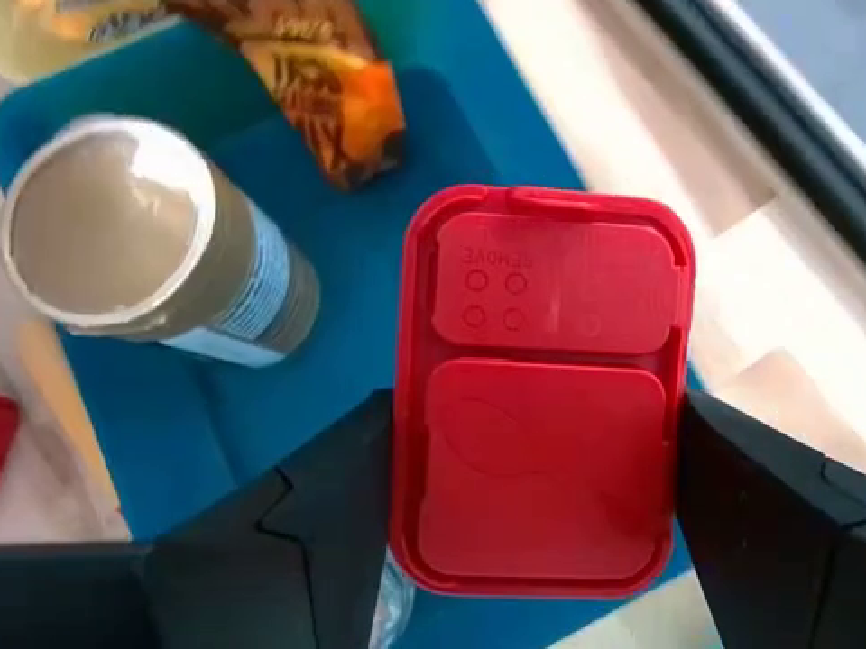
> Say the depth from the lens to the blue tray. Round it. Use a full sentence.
The depth of the blue tray is 25 centimetres.
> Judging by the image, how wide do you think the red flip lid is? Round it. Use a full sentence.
The physical width of the red flip lid comes out to 5 centimetres.
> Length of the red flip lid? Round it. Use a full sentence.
The estimated length of the red flip lid is 7 centimetres.
